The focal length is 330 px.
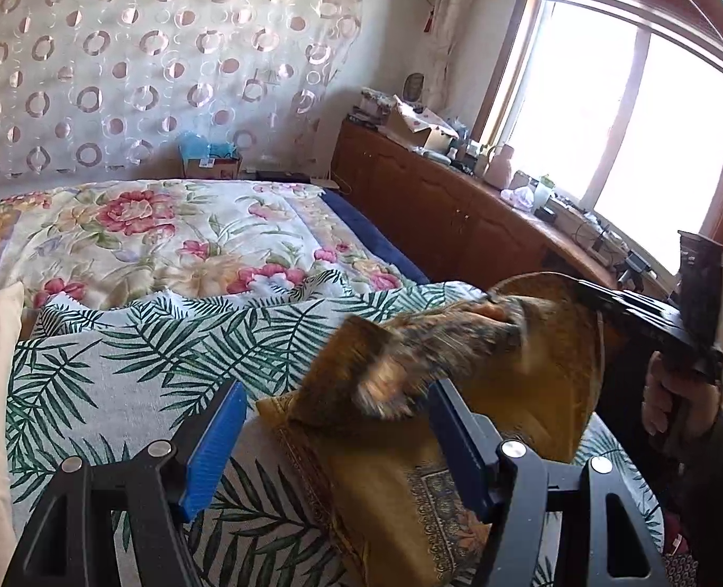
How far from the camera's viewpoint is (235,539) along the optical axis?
123 mm

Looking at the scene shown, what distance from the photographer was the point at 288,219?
982 mm

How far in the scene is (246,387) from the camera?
20.3cm

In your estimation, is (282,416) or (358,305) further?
(358,305)

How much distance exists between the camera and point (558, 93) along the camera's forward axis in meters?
1.248

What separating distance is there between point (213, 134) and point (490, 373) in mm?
1815

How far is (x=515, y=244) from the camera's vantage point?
3.904 ft

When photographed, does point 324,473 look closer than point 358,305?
Yes

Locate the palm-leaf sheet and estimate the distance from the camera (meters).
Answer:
[133, 350], 0.188 meters

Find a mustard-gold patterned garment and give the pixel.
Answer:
(380, 495)

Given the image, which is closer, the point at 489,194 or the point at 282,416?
the point at 282,416

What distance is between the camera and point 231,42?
1.204m

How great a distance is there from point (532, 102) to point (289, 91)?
133.6 centimetres

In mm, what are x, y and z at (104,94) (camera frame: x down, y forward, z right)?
(-989, 993, -1205)

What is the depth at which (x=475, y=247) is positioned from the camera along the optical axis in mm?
1333

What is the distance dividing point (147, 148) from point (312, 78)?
0.977m

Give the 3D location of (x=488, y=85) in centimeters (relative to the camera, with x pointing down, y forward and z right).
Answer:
(-115.3, 145.7, 72.8)

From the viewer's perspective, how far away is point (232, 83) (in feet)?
4.471

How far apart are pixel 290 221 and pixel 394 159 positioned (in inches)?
34.58
